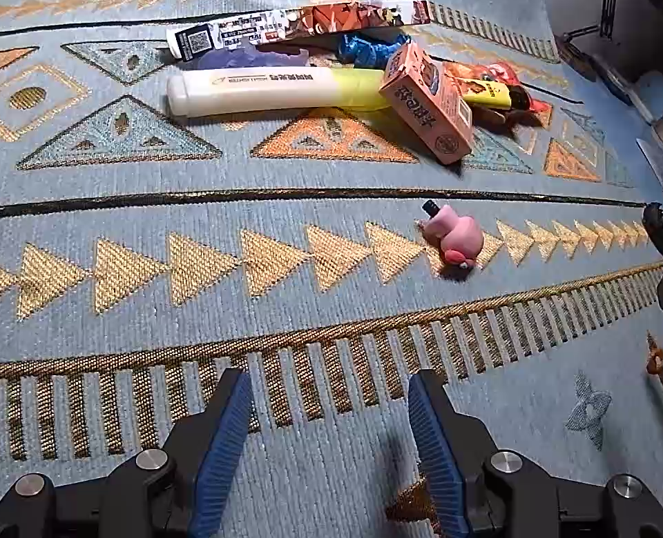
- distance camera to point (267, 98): 17 cm.
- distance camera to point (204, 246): 14 cm.
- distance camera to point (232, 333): 13 cm.
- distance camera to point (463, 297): 17 cm.
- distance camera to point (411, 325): 15 cm.
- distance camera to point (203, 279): 13 cm.
